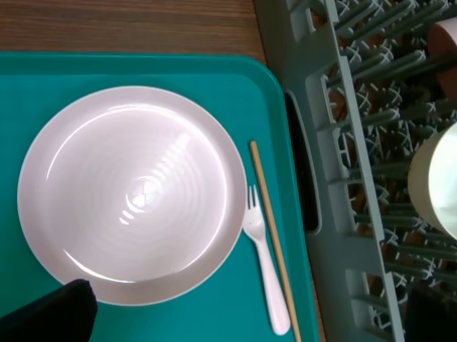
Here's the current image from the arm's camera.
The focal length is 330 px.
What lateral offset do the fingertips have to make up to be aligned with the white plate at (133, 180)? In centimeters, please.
10.5 to the left
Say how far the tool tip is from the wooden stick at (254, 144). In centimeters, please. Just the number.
25.2
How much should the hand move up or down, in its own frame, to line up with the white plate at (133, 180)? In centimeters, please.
5.4 down
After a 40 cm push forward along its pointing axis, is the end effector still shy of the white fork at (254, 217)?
nope
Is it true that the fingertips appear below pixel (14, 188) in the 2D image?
yep
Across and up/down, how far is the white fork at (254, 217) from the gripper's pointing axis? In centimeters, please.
0.3 to the right / 10.6 down
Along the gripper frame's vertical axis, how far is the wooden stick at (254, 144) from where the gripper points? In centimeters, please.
4.1 down
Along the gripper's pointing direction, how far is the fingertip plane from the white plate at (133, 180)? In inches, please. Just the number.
7.5
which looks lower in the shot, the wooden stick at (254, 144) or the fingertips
the fingertips
